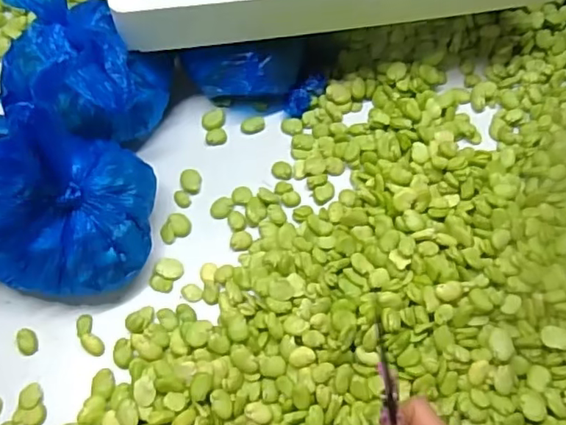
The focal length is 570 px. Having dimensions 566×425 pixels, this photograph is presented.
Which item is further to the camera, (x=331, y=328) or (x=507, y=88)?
(x=507, y=88)

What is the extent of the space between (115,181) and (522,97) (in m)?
0.460

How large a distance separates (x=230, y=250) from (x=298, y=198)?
0.292 ft

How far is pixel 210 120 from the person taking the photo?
2.053ft

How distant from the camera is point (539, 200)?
0.575 m

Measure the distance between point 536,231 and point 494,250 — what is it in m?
0.046

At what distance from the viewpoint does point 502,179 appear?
1.908 ft

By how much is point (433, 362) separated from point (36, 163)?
374mm

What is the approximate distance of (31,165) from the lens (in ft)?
1.498

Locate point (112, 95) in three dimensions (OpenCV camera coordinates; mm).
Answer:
(-156, -107, 531)

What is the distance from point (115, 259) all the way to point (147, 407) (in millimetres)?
129

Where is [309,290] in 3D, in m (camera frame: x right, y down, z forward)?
(0.026, 0.074, 0.538)

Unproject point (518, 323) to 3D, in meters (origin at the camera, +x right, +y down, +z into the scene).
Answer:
(0.221, 0.104, 0.527)

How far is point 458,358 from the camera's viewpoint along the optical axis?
1.642 ft

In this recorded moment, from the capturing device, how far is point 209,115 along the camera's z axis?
2.058ft

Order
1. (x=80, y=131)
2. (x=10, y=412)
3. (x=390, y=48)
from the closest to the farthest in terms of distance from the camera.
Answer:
(x=10, y=412)
(x=80, y=131)
(x=390, y=48)

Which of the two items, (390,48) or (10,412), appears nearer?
(10,412)

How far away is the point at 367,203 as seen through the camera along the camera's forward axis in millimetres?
576

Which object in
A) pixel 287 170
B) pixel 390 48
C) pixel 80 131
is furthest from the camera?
pixel 390 48

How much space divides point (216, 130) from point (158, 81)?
0.257 ft

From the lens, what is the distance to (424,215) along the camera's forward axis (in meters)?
0.568

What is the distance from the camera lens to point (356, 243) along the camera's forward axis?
0.560m
